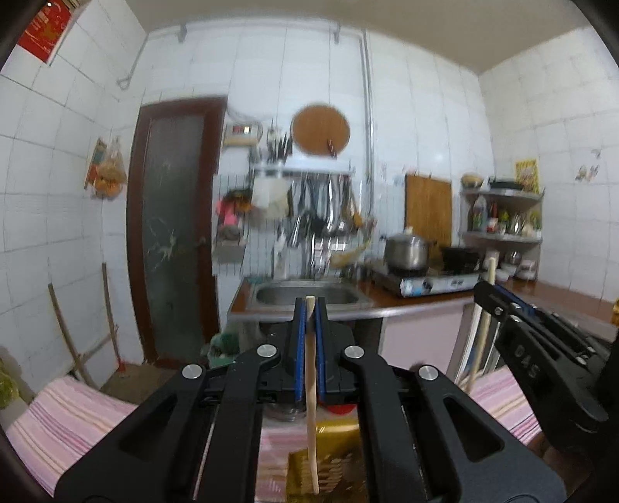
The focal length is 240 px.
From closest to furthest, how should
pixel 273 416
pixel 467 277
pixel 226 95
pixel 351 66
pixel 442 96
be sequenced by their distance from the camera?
pixel 273 416 < pixel 467 277 < pixel 226 95 < pixel 351 66 < pixel 442 96

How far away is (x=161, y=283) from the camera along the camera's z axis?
4.336 feet

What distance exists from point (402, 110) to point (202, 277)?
69.76 inches

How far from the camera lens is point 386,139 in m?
1.430

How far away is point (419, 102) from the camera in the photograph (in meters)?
1.450

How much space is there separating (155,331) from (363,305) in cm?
140.2

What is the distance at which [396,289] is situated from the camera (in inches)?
40.95

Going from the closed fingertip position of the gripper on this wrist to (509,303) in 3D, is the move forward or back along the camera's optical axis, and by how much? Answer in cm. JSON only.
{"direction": "back", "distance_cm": 2.2}

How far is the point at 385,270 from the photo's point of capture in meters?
1.210

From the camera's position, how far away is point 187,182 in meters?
1.279

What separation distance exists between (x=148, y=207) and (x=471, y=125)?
2597mm

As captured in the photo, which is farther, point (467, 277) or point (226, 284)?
point (226, 284)

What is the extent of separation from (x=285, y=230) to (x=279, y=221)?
73 mm

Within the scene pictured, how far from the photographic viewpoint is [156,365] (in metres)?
1.348

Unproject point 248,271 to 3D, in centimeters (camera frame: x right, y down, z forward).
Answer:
(-35.5, 14.6, 137.4)

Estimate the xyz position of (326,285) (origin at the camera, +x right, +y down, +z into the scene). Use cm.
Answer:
(9.1, 20.4, 126.4)

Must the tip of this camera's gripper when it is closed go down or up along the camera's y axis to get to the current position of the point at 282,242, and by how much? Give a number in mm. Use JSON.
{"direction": "up", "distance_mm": 62}

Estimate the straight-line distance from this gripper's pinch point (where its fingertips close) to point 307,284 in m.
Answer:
1.155

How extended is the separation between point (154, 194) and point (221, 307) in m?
0.832

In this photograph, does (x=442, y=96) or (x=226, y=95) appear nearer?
(x=226, y=95)

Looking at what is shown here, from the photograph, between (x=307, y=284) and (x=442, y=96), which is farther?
(x=442, y=96)

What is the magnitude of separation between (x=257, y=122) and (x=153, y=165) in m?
0.723

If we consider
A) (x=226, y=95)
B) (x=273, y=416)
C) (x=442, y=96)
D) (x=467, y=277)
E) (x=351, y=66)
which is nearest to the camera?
(x=273, y=416)

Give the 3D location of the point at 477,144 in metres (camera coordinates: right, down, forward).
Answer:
(1.478, -0.905, 1.578)

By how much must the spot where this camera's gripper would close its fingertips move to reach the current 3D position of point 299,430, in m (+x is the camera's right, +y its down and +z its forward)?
(-0.016, 0.268, 0.179)

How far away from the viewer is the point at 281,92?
128.7 cm

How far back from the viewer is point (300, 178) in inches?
51.61
